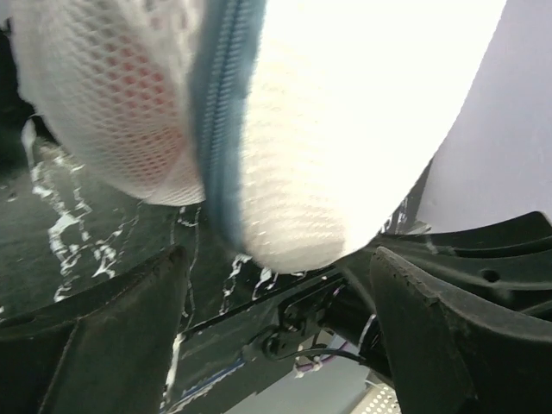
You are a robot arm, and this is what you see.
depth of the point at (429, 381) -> about 3.6 inches
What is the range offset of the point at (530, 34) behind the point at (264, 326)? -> about 5.0 inches
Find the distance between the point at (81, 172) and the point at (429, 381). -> about 7.2 inches
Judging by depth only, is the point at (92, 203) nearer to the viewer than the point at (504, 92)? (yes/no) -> yes
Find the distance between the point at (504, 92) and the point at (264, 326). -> about 18.8 inches
